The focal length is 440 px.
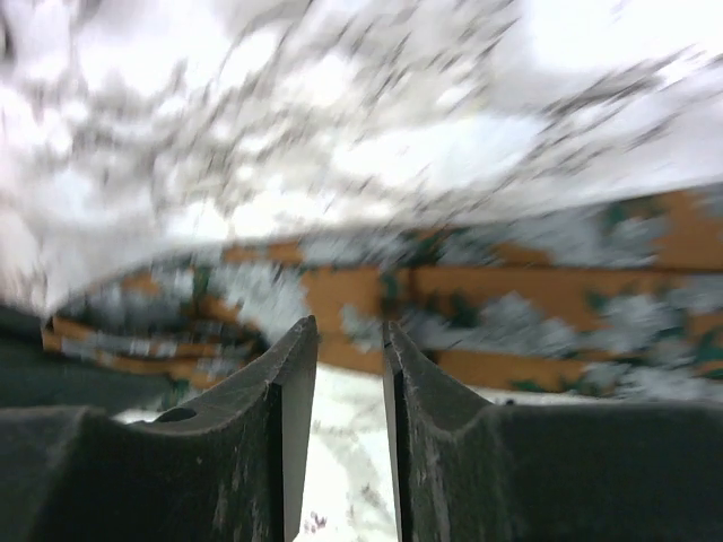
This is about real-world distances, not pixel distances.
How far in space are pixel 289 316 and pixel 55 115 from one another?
0.173 m

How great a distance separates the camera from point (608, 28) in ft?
0.411

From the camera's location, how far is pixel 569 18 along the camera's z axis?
0.128 m

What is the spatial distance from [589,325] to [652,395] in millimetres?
31

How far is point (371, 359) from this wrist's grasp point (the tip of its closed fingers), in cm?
4.2

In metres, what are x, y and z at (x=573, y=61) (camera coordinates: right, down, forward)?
(0.062, -0.064, 0.131)

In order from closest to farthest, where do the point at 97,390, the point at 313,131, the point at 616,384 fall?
1. the point at 616,384
2. the point at 313,131
3. the point at 97,390

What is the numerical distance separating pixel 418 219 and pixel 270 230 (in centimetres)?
7.0

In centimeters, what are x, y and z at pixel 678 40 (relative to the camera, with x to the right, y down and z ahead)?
(8.6, -6.4, 12.0)

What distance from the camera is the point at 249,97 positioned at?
182 millimetres

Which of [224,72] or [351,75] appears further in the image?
[224,72]

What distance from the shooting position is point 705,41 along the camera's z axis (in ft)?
0.386

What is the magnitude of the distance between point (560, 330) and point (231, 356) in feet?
0.462

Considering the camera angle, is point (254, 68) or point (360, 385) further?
point (360, 385)

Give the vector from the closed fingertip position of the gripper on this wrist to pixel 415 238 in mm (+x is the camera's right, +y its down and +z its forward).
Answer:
(25, -33, 19)

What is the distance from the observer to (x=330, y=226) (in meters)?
0.185

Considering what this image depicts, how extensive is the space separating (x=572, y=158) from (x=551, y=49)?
3.3 cm

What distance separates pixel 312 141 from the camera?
0.176 metres

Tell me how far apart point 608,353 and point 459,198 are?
0.072 m

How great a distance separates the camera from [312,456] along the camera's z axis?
23.3cm

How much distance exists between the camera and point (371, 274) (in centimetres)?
17.4

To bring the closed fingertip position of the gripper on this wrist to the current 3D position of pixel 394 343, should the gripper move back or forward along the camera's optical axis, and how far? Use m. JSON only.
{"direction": "back", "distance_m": 0.028}

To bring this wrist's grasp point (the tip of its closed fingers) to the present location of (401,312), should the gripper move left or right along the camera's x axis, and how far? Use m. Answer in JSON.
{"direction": "right", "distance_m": 0.020}

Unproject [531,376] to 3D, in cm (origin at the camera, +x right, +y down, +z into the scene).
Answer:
(6.0, 3.7, 15.8)

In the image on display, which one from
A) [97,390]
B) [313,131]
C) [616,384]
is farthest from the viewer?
[97,390]

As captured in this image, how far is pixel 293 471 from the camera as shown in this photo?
101mm
